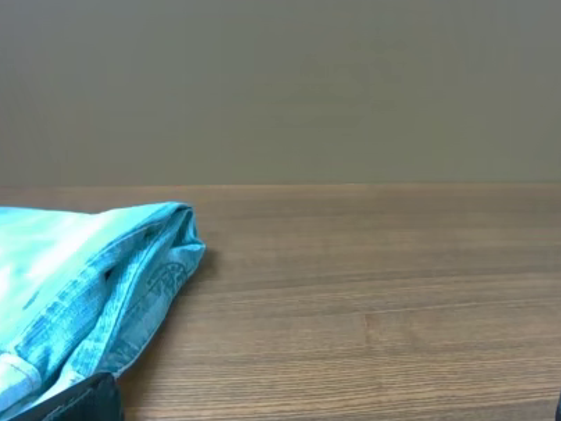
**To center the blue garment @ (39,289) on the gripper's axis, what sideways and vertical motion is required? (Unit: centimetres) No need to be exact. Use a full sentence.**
The in-plane displacement from the gripper axis to the blue garment @ (39,289) amounts to 22 centimetres left and 10 centimetres down.

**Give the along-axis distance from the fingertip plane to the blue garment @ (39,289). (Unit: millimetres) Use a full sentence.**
In the gripper's forward direction, the gap from the tips to the blue garment @ (39,289) measures 201 millimetres.

